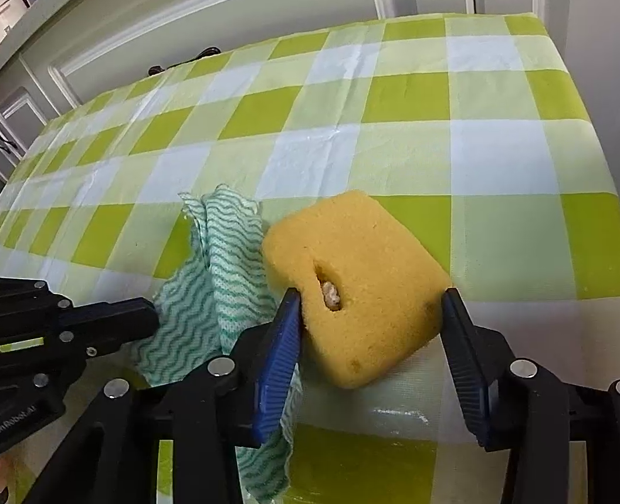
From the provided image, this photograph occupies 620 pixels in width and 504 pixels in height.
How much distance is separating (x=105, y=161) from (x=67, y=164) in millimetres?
103

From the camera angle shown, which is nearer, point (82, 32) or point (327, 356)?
point (327, 356)

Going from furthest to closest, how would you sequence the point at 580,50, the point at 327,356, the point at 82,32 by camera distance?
the point at 82,32
the point at 580,50
the point at 327,356

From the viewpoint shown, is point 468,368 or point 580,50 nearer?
point 468,368

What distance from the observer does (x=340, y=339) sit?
0.349 feet

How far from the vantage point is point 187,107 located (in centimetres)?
31.2

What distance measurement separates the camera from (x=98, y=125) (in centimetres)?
39.1

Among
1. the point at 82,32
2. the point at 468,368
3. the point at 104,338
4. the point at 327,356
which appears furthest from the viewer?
the point at 82,32

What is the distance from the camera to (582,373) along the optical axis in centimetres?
10.5

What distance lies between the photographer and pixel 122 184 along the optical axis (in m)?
0.280

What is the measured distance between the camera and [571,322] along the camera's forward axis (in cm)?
11.6

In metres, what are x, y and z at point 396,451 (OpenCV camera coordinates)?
(0.029, 0.076, 0.119)

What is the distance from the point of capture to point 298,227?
0.134 m

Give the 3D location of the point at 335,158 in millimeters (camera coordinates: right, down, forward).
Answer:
(14, -55, 206)

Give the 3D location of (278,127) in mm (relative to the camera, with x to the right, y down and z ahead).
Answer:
(-23, -85, 241)

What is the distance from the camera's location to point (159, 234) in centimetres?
22.6

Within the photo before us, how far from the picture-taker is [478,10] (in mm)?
269

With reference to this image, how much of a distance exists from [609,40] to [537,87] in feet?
0.670

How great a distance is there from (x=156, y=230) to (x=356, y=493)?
19.5cm

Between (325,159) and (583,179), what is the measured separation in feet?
0.480

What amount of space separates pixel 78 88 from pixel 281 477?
0.656 m

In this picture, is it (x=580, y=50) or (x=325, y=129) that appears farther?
(x=580, y=50)

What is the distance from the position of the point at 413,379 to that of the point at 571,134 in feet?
0.523
